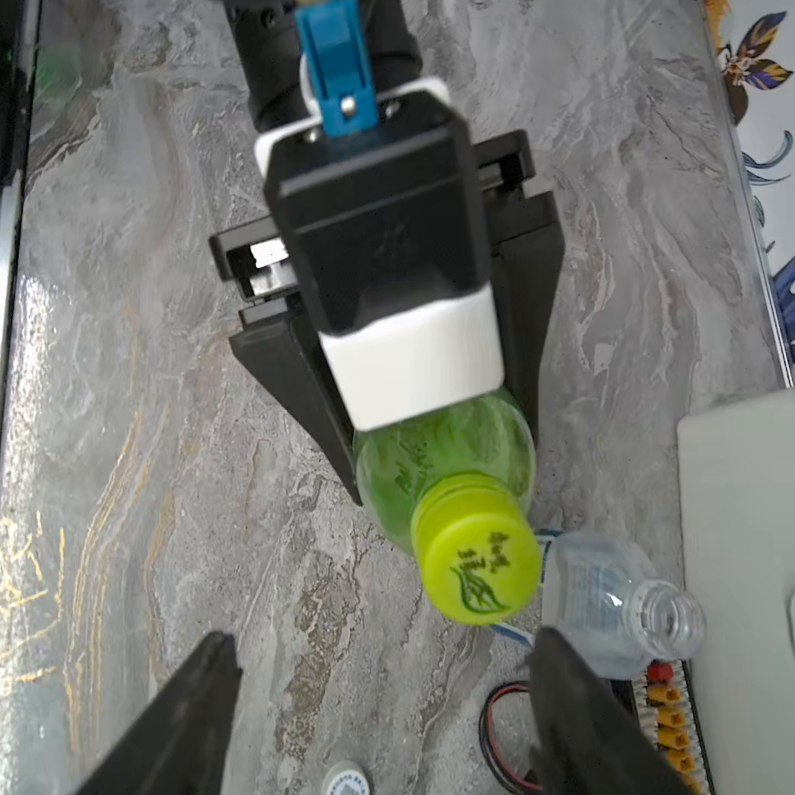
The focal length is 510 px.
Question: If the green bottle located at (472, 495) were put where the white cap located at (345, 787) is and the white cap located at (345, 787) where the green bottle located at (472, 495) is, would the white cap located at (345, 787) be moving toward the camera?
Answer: yes

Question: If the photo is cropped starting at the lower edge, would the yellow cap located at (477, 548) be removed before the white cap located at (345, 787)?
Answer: no

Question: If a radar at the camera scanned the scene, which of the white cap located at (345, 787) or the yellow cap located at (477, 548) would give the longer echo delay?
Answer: the white cap

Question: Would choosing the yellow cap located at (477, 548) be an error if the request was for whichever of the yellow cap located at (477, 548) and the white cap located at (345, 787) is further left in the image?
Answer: yes

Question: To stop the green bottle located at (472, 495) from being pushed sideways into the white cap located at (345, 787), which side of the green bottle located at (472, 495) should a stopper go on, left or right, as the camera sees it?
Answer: left

